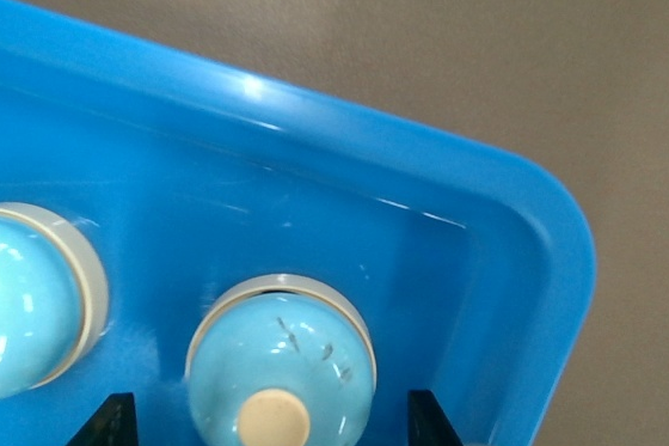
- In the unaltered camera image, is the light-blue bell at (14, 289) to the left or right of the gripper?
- left
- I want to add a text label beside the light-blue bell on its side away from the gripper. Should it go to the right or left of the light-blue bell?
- left
